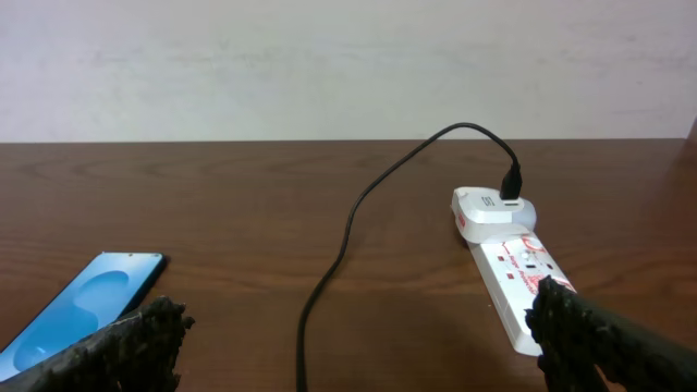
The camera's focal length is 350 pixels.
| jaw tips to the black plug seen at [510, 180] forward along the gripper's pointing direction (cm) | 23.5 |
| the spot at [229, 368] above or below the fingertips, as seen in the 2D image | below |
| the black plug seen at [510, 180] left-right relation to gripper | right |
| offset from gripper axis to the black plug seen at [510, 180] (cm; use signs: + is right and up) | 15.3, -5.3 |
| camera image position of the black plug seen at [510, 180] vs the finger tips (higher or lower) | higher |
